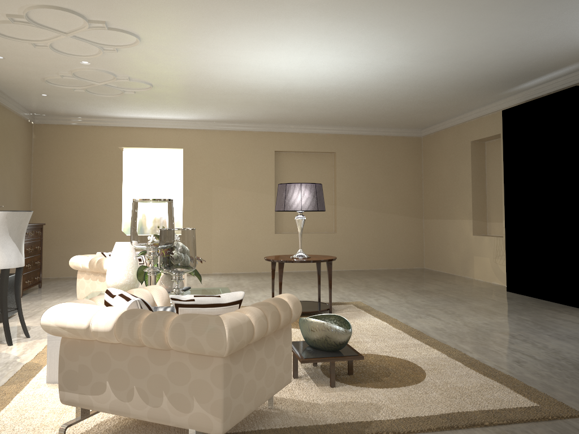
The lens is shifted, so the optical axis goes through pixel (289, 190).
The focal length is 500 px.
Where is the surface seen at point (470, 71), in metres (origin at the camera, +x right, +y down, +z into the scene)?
(1.86, -1.22, 5.13)

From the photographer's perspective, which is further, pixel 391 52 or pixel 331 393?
pixel 391 52

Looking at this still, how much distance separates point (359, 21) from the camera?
3801 mm

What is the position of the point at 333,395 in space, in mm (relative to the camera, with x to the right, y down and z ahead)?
(214, 1005, 2445)

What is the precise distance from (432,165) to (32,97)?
5.95 meters

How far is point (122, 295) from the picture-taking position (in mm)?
2030

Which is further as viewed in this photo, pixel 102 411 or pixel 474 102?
pixel 474 102

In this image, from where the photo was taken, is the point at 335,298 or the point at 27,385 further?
the point at 335,298

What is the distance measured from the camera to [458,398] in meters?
2.40

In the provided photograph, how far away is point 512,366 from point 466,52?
9.17 feet

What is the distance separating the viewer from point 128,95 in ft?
20.1

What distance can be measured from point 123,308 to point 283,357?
0.69m

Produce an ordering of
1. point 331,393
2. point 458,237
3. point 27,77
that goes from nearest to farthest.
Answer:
1. point 331,393
2. point 27,77
3. point 458,237

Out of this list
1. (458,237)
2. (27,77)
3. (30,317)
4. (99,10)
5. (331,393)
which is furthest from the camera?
(458,237)

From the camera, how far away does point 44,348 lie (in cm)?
336

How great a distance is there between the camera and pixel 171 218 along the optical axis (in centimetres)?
290

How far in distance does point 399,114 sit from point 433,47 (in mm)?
2909

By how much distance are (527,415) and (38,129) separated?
7.28 m

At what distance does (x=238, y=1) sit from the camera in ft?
11.3

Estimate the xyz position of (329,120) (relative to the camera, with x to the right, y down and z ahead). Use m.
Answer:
(0.62, -1.08, 7.76)

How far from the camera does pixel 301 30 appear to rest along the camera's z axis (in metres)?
3.98

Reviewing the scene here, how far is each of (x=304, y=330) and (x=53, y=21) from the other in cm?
297

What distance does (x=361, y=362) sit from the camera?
300 centimetres
